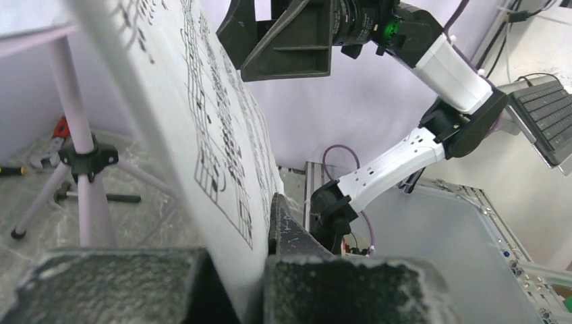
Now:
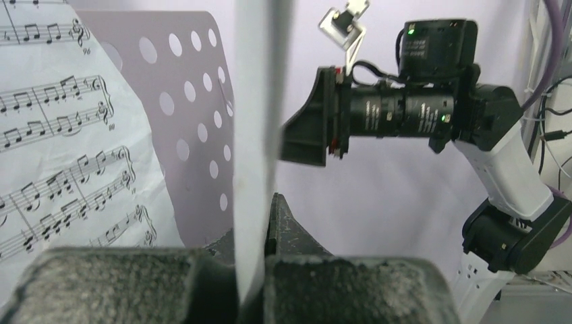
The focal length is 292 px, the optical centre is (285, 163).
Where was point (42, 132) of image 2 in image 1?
out of view
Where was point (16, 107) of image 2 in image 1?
out of view
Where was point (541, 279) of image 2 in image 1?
[450, 187]
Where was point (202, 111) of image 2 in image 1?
out of view
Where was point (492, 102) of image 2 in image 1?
moved
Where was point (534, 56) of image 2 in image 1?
out of view
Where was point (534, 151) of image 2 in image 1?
[493, 49]
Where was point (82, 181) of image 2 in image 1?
out of view
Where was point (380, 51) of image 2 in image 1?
out of view
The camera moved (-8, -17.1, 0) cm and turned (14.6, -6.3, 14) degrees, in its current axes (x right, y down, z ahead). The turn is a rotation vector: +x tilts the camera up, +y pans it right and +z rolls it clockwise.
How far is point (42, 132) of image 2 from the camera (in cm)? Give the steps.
Match in image 1: out of view, so can't triangulate
Estimated depth ≈ 13.4 cm
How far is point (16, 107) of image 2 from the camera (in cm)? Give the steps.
Match in image 1: out of view, so can't triangulate
Estimated depth ≈ 12.5 cm
